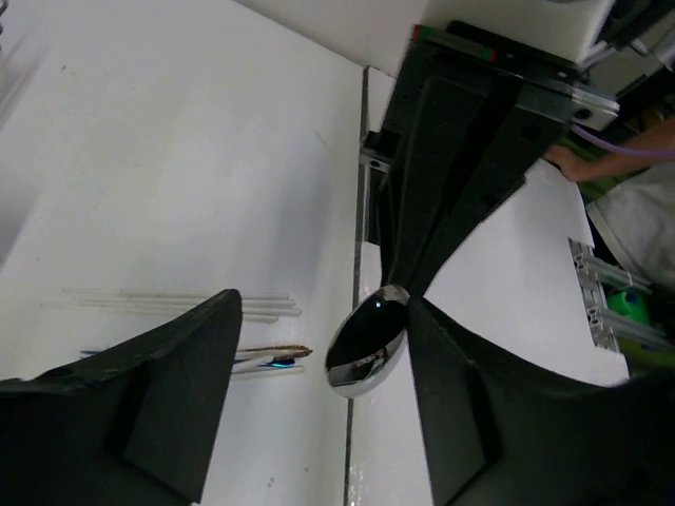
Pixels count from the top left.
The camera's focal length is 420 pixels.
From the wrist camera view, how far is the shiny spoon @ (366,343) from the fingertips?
Looks like 27 mm.
